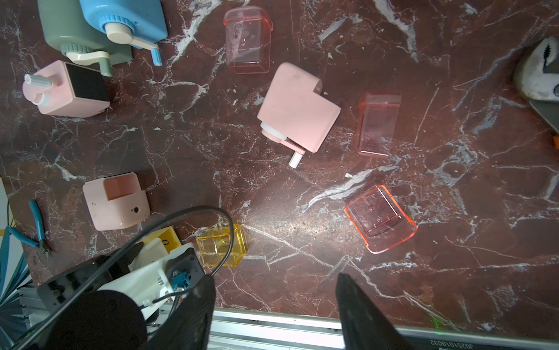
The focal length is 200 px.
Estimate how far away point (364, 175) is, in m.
0.25
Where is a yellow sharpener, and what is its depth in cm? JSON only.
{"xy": [212, 241], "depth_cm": 32.4}
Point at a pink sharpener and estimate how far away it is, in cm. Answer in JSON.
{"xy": [297, 115], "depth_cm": 20.4}
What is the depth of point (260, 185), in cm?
28.7
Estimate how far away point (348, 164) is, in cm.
25.1
